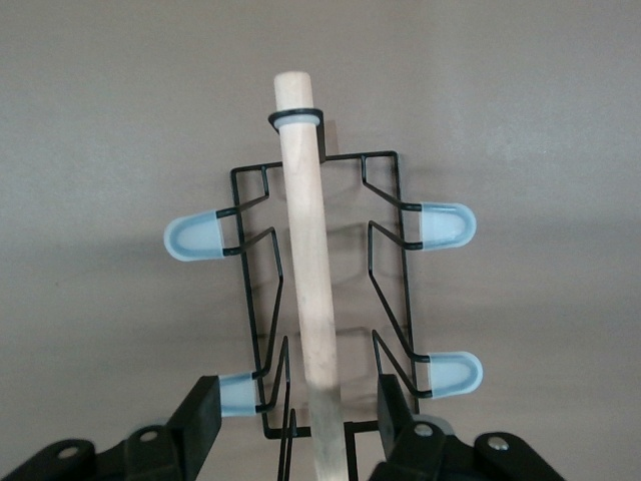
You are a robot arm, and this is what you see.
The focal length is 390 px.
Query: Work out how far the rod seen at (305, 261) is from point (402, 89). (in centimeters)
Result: 21.2 cm
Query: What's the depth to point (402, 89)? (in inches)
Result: 11.9 in
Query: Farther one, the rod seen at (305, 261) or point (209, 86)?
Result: point (209, 86)
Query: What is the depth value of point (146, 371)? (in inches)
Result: 13.0 in
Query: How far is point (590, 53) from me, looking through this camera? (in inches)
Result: 11.7 in
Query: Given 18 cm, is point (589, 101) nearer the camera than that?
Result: no
